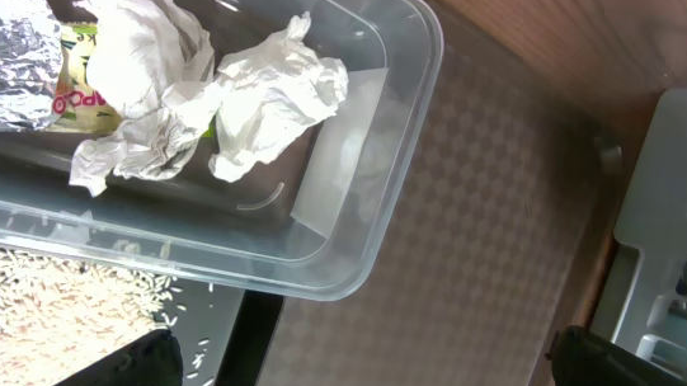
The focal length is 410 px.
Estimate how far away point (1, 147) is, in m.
0.186
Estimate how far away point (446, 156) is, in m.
0.308
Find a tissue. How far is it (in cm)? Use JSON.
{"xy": [282, 84], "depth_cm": 18.4}
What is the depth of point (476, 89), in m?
0.310
